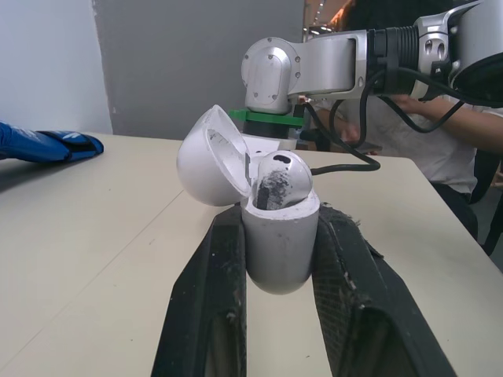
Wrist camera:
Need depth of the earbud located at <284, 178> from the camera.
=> It's 7.5cm away.
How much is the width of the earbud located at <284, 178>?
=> That'd be about 1.4cm.
